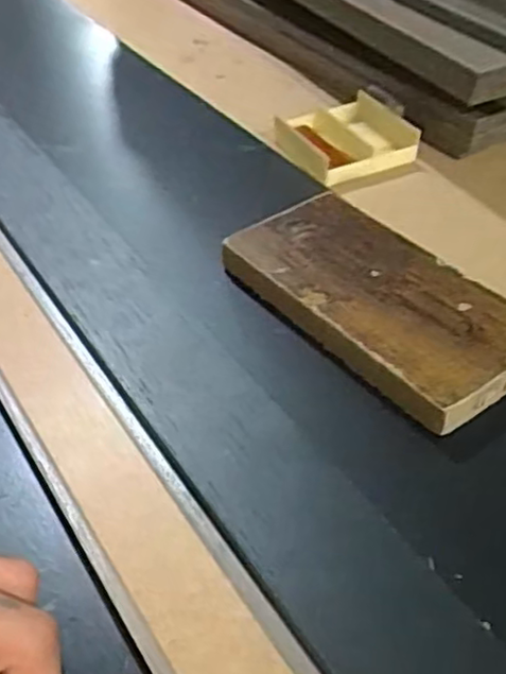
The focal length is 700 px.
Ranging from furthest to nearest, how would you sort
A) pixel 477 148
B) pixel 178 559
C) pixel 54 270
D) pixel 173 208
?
1. pixel 477 148
2. pixel 173 208
3. pixel 54 270
4. pixel 178 559

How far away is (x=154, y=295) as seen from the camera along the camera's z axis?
0.34 metres

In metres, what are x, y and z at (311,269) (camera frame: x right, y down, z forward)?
(0.028, -0.032, 0.354)

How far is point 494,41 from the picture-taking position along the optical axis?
1.390ft

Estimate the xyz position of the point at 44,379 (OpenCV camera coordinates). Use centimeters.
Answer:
(-9.2, 1.9, 30.5)

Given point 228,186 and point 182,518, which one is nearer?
point 182,518

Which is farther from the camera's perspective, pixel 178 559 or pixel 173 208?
pixel 173 208

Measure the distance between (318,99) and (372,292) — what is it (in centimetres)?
22.7

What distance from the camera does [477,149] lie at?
46.8cm

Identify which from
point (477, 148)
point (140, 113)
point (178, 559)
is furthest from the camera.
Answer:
point (140, 113)

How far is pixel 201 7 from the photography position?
65.2 cm

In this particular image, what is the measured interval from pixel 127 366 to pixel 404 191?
0.23 meters

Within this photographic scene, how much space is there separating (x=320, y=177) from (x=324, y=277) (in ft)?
0.38

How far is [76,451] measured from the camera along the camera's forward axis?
27.6 centimetres

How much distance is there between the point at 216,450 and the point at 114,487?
42 mm

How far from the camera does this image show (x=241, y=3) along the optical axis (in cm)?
60.0

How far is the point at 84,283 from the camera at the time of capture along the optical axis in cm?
35.1

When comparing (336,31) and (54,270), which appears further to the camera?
(336,31)

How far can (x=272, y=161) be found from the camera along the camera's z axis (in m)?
0.46

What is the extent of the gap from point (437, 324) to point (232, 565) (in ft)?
0.48

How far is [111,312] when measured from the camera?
33.3cm

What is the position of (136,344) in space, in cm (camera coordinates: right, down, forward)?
(-5.3, 0.4, 31.6)

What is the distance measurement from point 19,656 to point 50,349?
16.0cm
